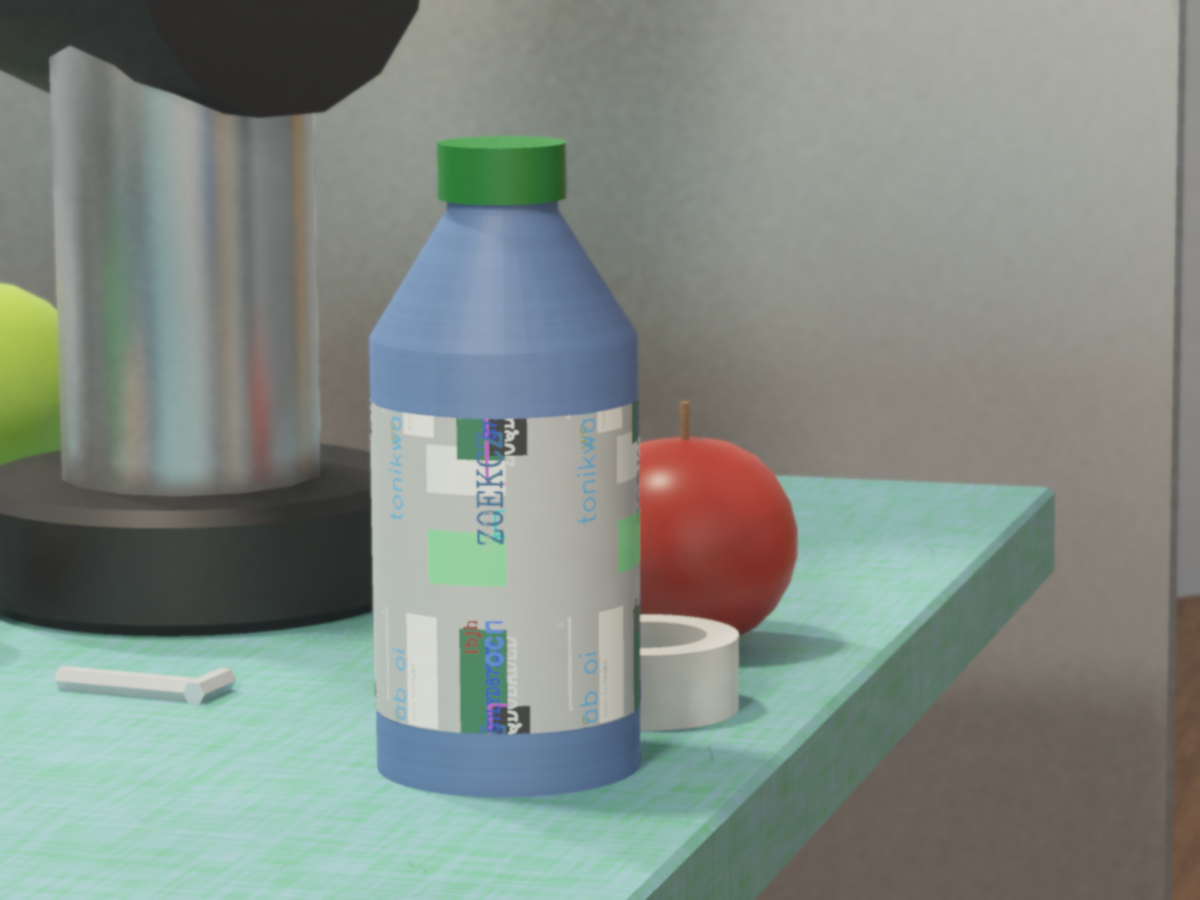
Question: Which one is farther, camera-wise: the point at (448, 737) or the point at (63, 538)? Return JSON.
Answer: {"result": "point at (63, 538)"}

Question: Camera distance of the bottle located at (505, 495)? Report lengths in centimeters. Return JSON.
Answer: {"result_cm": 92.2}

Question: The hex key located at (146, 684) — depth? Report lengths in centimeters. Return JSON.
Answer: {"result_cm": 103.4}

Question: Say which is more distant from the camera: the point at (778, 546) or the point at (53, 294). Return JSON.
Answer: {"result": "point at (53, 294)"}

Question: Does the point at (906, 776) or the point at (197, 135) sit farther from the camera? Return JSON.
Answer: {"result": "point at (906, 776)"}

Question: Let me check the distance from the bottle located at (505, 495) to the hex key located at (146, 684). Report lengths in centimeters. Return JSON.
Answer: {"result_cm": 15.5}

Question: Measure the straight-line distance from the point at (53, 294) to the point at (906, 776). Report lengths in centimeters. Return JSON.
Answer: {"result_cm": 39.1}

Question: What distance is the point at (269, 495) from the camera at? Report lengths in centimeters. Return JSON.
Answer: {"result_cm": 112.4}

